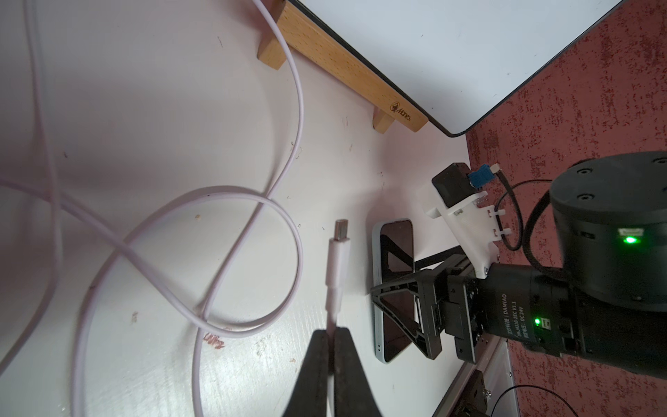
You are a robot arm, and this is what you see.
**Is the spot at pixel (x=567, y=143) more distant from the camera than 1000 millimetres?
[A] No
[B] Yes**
A

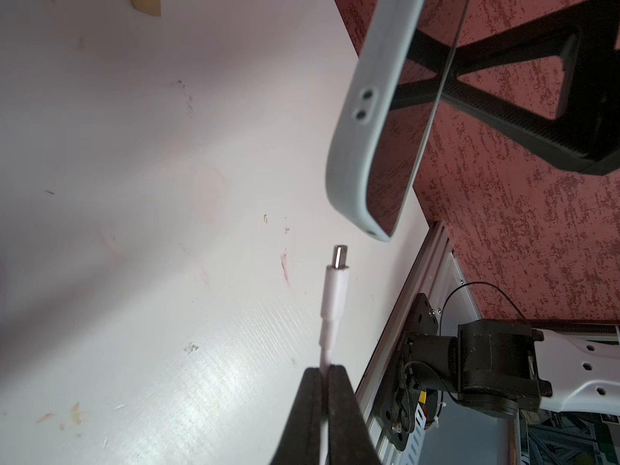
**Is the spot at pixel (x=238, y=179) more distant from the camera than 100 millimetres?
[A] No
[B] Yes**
B

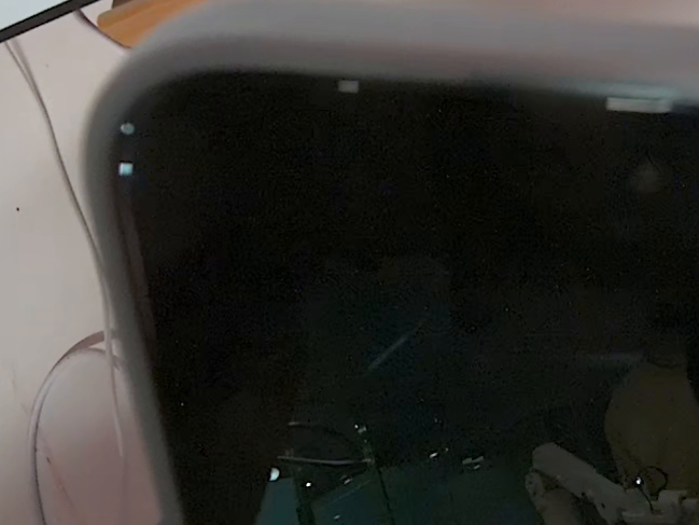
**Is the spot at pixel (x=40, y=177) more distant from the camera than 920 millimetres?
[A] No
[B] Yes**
A

